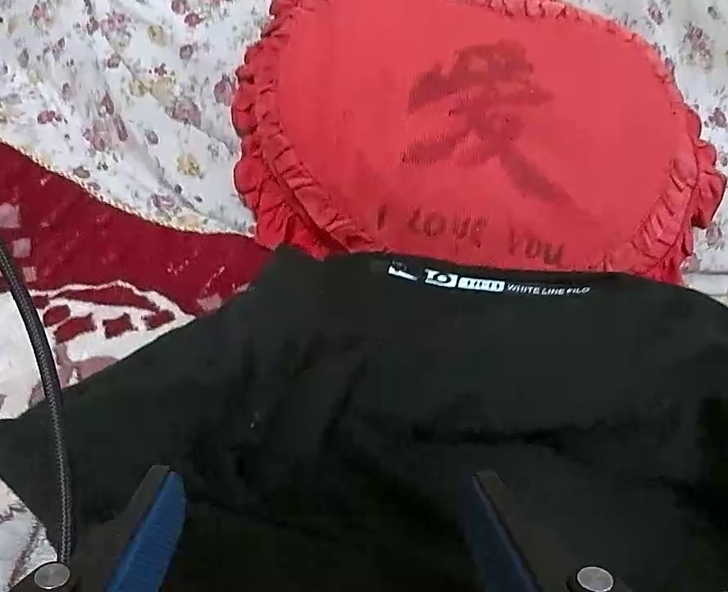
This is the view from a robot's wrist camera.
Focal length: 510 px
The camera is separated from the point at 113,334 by thirty centimetres.
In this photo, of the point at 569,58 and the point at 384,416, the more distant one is the point at 569,58.
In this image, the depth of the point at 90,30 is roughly forty-five centimetres.
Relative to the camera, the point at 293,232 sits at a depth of thirty-nine centimetres.
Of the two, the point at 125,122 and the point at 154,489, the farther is the point at 125,122.
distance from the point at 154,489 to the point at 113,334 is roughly twenty-three centimetres
